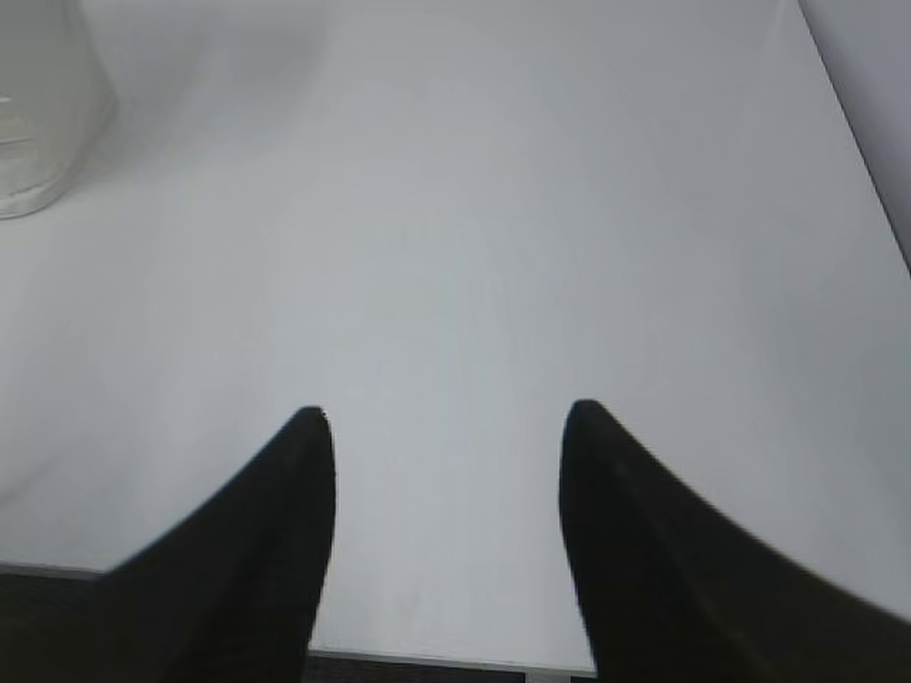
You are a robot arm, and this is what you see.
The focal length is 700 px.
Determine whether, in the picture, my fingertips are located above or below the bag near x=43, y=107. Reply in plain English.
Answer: In the picture, the fingertips are below the bag near x=43, y=107.
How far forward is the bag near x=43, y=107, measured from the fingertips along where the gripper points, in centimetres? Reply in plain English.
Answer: The remaining forward travel before the fingers are even with the bag near x=43, y=107 is 30.0 centimetres.
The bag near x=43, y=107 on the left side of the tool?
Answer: yes
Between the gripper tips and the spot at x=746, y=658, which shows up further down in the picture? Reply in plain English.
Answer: The spot at x=746, y=658 is further down in the picture.
